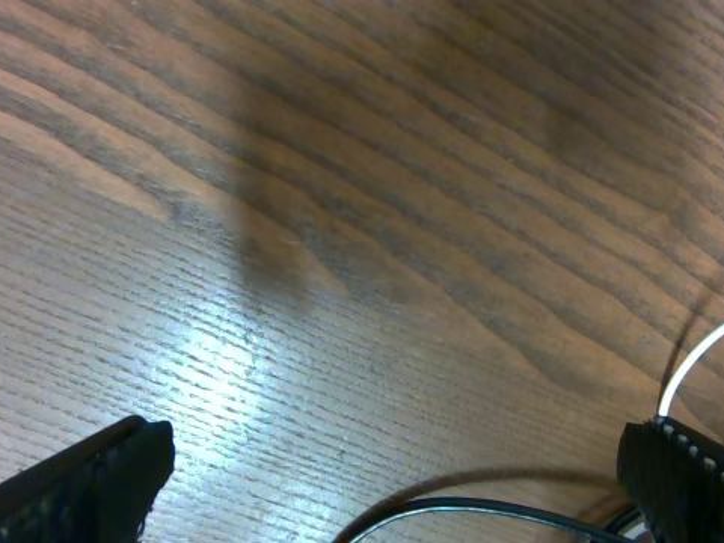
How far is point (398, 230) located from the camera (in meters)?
0.159

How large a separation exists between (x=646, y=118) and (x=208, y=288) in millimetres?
154

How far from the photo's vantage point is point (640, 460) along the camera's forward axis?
0.092 m

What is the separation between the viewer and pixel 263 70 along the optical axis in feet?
0.485

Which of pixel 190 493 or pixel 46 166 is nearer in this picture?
pixel 46 166

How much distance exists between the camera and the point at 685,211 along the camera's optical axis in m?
0.162

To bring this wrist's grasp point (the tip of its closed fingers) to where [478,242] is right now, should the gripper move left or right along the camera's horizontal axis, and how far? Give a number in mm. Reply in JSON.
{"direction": "right", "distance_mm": 32}

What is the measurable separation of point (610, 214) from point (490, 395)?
0.075 m

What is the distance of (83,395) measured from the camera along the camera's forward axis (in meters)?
0.165

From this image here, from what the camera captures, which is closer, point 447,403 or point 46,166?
point 46,166

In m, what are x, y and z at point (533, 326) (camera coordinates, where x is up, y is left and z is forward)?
(-0.019, -0.060, 0.167)

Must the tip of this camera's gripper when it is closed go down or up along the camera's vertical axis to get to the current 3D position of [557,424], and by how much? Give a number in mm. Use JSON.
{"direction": "down", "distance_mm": 23}

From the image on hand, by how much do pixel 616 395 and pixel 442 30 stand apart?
141 millimetres

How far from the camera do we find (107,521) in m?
0.083

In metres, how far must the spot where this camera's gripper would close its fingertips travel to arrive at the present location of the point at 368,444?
0.082

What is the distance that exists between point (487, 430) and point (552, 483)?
3.5 centimetres

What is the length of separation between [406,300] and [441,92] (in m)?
0.067

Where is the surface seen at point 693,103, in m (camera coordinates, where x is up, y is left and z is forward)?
(0.056, -0.111, 0.155)

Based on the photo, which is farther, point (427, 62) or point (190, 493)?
point (190, 493)

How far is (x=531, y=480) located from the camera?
0.179m

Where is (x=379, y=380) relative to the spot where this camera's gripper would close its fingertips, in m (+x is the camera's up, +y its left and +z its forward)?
(-0.004, 0.000, 0.073)

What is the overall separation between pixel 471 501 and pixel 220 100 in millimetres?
161

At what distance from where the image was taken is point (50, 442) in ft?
0.549

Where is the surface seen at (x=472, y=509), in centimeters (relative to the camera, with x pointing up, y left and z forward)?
(-8.7, -4.1, 17.6)

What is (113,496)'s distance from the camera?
84mm
